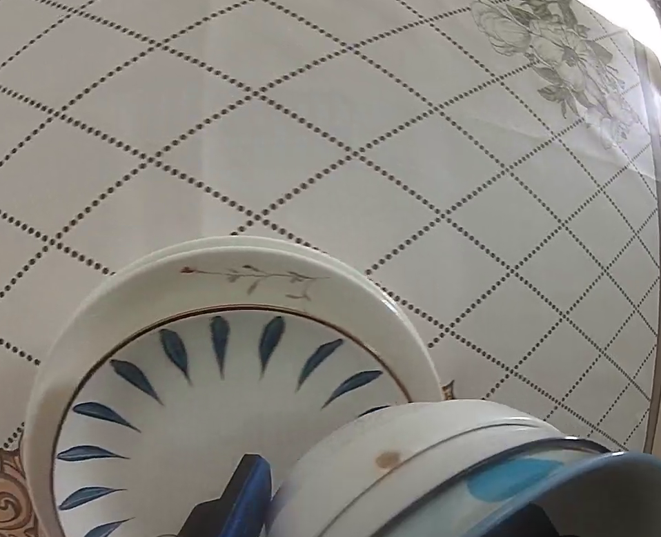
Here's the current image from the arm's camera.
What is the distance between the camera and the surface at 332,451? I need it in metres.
Estimated at 0.106 m.
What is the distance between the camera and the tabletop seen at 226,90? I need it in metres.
Estimated at 0.188 m.
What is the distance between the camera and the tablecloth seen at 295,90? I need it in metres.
Estimated at 0.198 m.
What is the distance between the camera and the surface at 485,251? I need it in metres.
Estimated at 0.231 m.
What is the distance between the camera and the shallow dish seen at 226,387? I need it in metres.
Estimated at 0.161 m.
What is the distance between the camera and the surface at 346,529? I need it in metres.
Estimated at 0.078 m.
